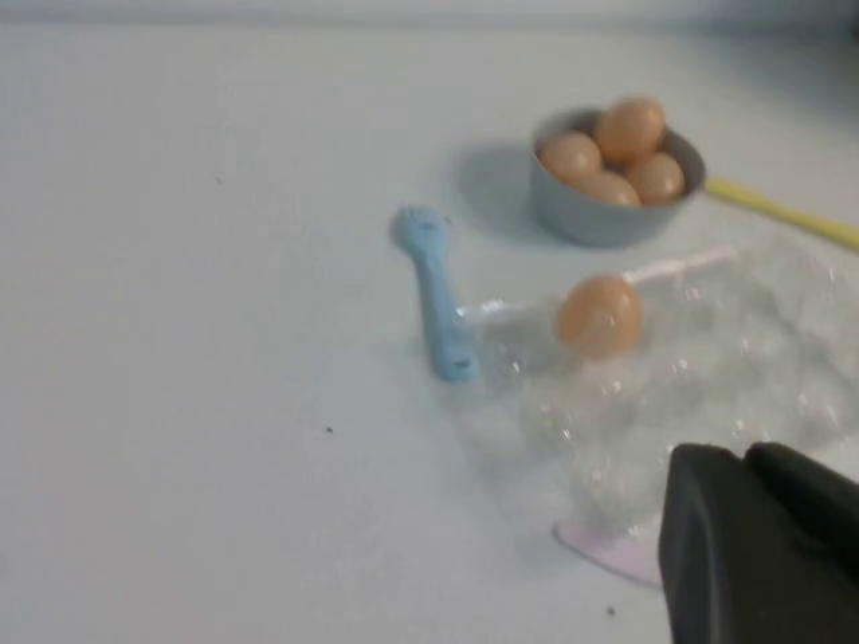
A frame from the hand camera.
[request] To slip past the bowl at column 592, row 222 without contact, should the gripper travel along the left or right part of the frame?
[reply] left
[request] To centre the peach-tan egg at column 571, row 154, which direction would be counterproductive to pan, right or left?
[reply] left
